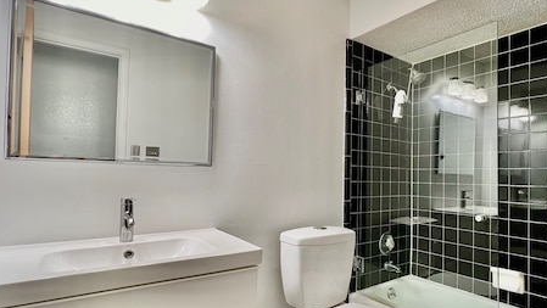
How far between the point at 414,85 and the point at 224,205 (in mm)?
1507

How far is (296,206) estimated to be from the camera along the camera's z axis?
1.94m

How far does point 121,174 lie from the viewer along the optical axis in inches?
57.5

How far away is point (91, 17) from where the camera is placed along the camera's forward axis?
1428mm

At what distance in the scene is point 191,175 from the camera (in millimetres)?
1612

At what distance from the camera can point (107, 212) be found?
4.67 ft

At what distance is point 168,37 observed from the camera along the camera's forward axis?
159cm

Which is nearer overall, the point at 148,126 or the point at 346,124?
the point at 148,126

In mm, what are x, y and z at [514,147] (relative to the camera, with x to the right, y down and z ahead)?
(1617, -42, 1979)

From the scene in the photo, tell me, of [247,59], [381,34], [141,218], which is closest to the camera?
[141,218]

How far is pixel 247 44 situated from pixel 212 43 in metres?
0.21

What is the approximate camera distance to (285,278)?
1730 millimetres

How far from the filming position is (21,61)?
4.28 ft

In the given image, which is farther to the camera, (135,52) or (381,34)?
(381,34)

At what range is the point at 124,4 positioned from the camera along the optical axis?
1.51 m

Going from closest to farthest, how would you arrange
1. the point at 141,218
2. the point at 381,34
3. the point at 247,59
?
1. the point at 141,218
2. the point at 247,59
3. the point at 381,34

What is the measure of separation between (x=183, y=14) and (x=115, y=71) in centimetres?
43

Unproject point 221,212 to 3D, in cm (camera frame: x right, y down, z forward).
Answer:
(-26, 31, 167)

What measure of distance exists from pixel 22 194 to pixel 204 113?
30.4 inches

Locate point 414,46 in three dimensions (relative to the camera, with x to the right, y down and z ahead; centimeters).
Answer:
(100, -75, 219)

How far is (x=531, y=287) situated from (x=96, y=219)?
2.45 m

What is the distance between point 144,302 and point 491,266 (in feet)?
6.69

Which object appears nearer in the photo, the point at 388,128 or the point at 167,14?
the point at 167,14
